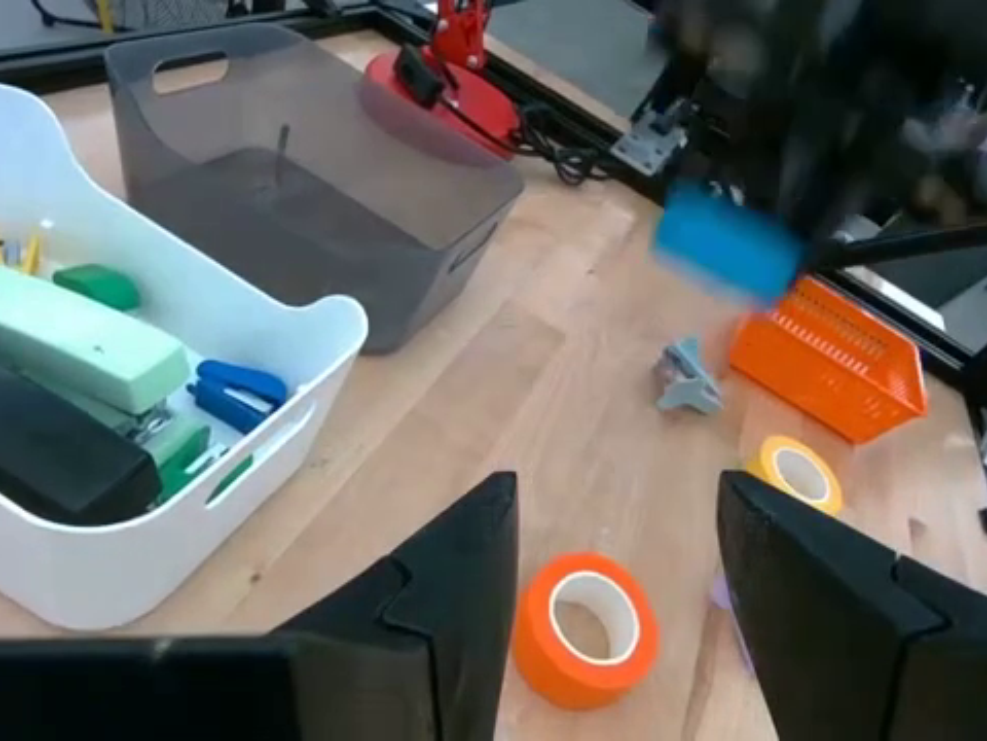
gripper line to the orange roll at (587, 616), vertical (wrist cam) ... 15.3 centimetres down
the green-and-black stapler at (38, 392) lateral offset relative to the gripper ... 17.5 centimetres left
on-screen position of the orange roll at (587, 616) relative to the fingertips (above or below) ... below
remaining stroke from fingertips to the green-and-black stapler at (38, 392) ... 9.9 centimetres
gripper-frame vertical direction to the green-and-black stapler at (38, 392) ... down
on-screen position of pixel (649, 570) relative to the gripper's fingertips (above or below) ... below
